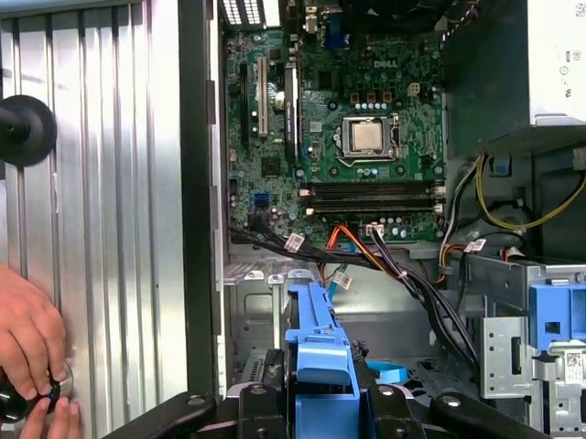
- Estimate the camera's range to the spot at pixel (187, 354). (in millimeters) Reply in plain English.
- From where the picture was taken, the spot at pixel (187, 354) is about 254 millimeters away.
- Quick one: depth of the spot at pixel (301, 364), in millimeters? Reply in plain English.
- Seen from the camera, the spot at pixel (301, 364) lies at a depth of 114 millimeters.
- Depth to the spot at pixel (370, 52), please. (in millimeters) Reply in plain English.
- The spot at pixel (370, 52) is at a depth of 406 millimeters.
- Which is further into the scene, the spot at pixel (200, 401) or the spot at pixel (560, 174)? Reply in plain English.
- Checking the spot at pixel (200, 401) against the spot at pixel (560, 174), the farther from the camera turns out to be the spot at pixel (560, 174).
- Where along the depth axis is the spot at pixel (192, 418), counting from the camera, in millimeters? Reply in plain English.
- The spot at pixel (192, 418) appears at a camera distance of 96 millimeters.
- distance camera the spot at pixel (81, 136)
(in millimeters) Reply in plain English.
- The spot at pixel (81, 136) has a depth from the camera of 429 millimeters.
